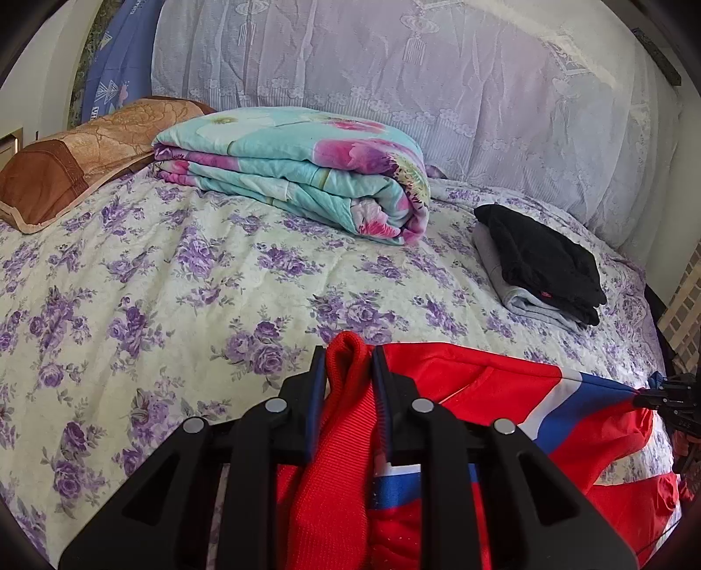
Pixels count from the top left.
nearest to cam (the bed seen at <184, 281>|the ribbed red waistband seen at <346, 421>) ... The ribbed red waistband.
the bed seen at <184, 281> ↔ the ribbed red waistband seen at <346, 421> distance ... 155 mm.
z offset the folded floral quilt seen at <302, 171> from the spot at pixel <502, 372> ... 143 mm.
camera depth of the spot at pixel <451, 158> ... 625 mm.
the spot at pixel <186, 306> z-depth ... 162 mm.
